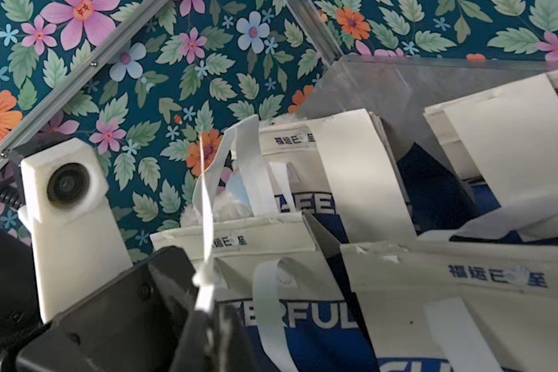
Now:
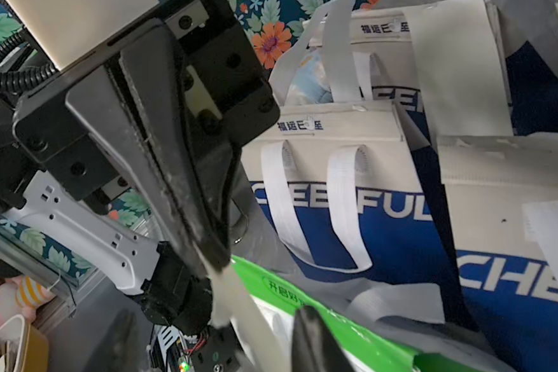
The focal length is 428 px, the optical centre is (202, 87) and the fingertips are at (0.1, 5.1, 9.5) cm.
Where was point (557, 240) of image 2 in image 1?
[454, 338]
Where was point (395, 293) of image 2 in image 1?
out of view
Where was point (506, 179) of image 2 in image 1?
[405, 282]
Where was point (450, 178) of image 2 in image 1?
[359, 285]
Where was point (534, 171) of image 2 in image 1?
[425, 272]
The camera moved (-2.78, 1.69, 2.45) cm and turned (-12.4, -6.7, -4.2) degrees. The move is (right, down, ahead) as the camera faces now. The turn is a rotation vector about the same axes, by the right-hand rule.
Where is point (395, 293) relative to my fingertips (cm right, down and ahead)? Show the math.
In image 1: out of view, so can't triangulate
Estimated depth: about 29.7 cm
Right of the camera: about 13.4 cm
Down from the camera: about 13.4 cm
Offset = (right, down, depth) - fingertips = (13.4, 13.4, 29.7) - (0.1, 5.1, 9.5) = (13.3, 8.3, 20.2) cm
Between the fingers? no
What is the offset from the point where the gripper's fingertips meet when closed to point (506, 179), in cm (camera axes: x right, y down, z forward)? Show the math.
In image 1: (405, 282)
Lens distortion: small
With the camera's turn undone = (405, 282) rotated by (12.4, 6.7, 4.2) degrees = (440, 202)
Parallax in x = 440 - 506 = -66 px
Pixels from centre = 440 - 202 = 238 px
Depth = (focal length * move right - pixels from centre * move ahead) / parallax = (428 * (-2.78) - 238 * 2.45) / (-66) = (-1189.84 - 583.1) / (-66) = -1772.94 / (-66) = 26.9 cm
Right of the camera: about 19.1 cm
Down from the camera: about 5.4 cm
Offset = (right, down, depth) - fingertips = (19.1, 5.4, 26.9) - (0.1, 5.1, 9.5) = (19.0, 0.3, 17.4) cm
Between the fingers? no
